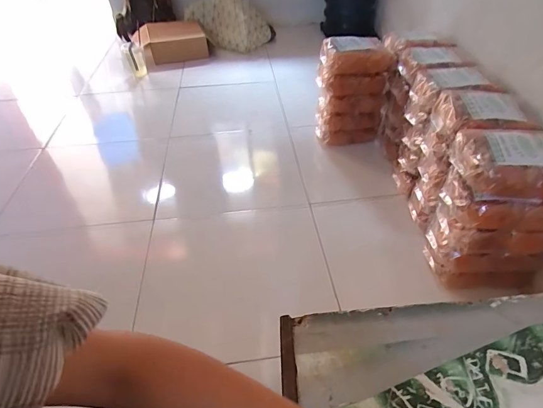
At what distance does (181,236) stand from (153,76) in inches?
38.28

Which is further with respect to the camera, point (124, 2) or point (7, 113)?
point (124, 2)

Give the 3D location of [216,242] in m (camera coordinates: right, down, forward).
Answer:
(-0.144, 0.102, 0.951)

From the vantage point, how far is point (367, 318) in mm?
491

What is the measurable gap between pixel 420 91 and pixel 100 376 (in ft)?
2.65

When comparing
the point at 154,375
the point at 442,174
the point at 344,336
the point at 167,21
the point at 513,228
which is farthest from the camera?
the point at 167,21

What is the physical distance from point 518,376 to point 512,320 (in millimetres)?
77

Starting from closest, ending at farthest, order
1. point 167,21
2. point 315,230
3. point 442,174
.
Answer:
point 442,174
point 315,230
point 167,21

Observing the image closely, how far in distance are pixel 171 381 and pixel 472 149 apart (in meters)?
0.57

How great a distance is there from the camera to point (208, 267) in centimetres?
96.7

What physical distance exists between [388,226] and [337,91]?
405 millimetres

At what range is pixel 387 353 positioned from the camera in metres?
0.45

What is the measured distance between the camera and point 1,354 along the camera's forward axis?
0.619ft

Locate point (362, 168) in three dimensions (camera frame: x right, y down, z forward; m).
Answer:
(0.287, -0.110, 1.117)

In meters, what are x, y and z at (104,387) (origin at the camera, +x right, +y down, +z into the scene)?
(-0.122, 0.134, 0.263)

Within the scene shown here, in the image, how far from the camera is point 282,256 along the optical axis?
957 mm

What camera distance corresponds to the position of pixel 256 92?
157.7cm

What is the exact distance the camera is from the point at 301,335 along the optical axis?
1.587 ft

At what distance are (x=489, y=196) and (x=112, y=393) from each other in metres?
0.58

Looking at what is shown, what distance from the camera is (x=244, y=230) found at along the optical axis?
0.95 m

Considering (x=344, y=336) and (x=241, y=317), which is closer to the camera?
(x=344, y=336)

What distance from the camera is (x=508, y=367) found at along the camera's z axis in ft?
1.38

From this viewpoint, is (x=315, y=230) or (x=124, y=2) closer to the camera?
(x=315, y=230)
